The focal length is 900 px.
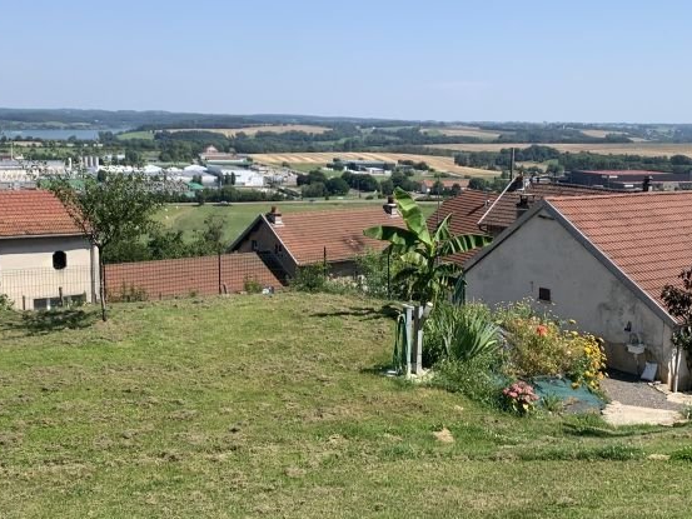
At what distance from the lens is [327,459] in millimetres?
11105

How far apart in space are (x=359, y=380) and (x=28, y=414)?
17.3ft

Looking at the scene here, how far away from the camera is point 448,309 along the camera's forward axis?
17.7 m

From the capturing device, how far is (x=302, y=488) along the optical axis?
987 cm

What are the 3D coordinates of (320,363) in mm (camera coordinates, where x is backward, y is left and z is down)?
(-16914, 456, 1946)

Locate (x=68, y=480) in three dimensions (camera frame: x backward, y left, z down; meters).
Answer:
(-10.41, 3.08, 2.48)

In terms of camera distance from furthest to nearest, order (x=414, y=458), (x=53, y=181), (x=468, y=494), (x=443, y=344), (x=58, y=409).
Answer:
(x=53, y=181) → (x=443, y=344) → (x=58, y=409) → (x=414, y=458) → (x=468, y=494)

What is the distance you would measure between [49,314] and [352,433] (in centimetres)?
1138

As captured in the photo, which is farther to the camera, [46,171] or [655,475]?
[46,171]

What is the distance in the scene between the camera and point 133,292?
3206 cm

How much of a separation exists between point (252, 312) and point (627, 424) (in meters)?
10.1

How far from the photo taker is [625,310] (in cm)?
2028

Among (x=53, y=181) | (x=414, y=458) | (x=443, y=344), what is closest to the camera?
(x=414, y=458)

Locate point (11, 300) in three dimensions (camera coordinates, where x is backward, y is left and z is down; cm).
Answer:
(-3057, 1082, 135)

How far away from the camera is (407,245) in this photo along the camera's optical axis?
21.8 m

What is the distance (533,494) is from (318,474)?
2.60m

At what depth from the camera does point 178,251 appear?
158ft

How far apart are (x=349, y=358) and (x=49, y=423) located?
608cm

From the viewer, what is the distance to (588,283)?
837 inches

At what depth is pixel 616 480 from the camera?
940cm

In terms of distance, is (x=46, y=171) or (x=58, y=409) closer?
(x=58, y=409)

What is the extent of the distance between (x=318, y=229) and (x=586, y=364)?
90.7 ft

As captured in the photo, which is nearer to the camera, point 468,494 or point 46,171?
point 468,494
